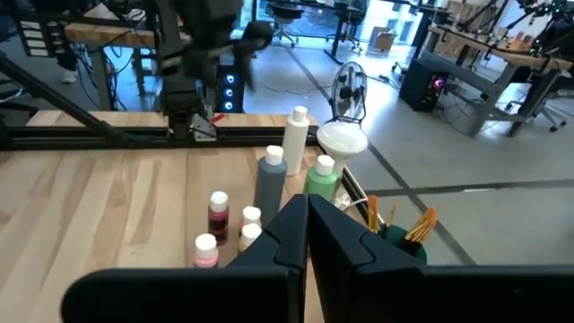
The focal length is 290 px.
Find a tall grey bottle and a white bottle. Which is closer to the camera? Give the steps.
Tall grey bottle: at (272, 165), depth ≈ 47.2 cm
White bottle: at (298, 121), depth ≈ 61.1 cm
Compare the depths: 47.2 < 61.1
Closer to the camera: tall grey bottle
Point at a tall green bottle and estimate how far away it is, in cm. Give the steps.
Location: (321, 178)
Endpoints: (307, 171), (336, 180)
Size in pixels = √((336 − 307)² + (180 − 171)²) = 30 px
Actual size ≈ 4.9 cm
Distance from the camera = focal length × actual size ÷ size in pixels = 290 × 4.9 ÷ 30 = 47.4 cm
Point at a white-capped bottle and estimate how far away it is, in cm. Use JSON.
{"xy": [252, 229], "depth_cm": 41.0}
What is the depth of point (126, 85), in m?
2.658
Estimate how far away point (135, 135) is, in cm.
70.5
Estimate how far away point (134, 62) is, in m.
2.580
